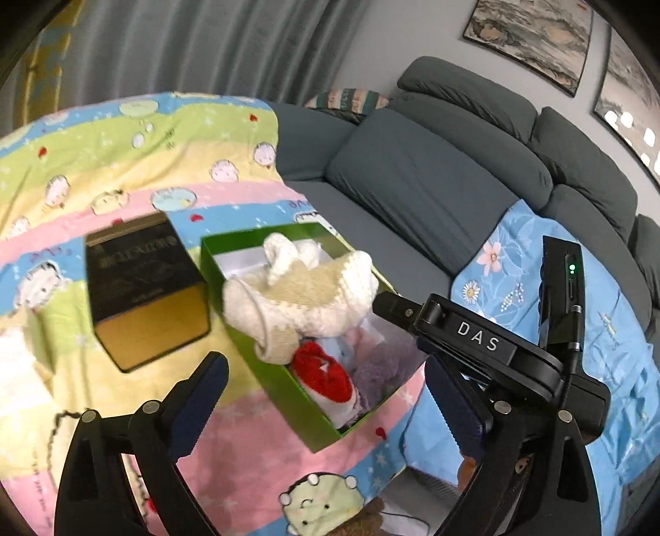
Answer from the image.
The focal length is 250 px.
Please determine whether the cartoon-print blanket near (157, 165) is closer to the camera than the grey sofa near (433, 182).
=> yep
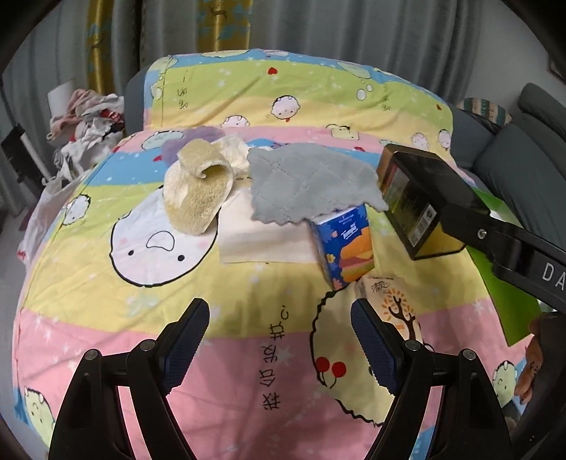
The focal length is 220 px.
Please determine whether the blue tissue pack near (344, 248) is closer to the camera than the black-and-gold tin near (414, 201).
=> yep
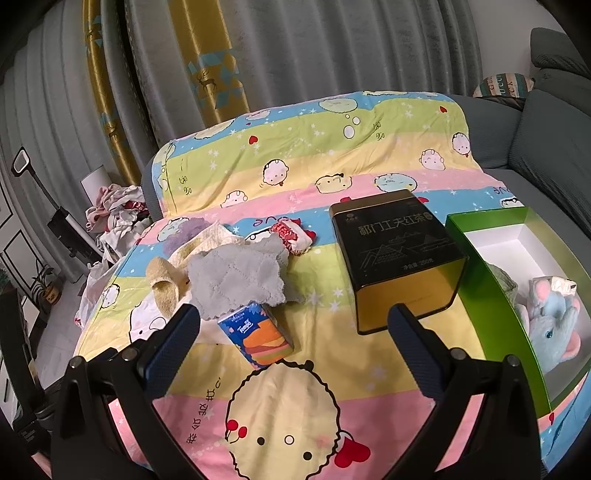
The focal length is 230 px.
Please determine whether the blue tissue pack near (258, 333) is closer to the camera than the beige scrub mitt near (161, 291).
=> yep
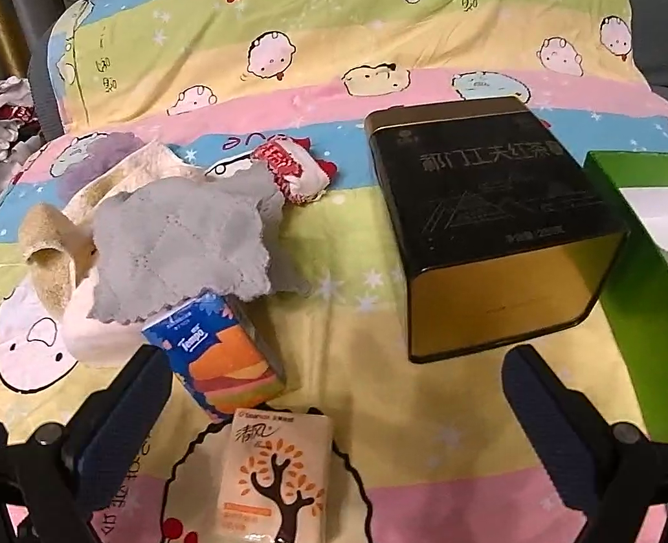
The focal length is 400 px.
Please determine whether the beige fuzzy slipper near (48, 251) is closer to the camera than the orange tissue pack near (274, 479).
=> nope
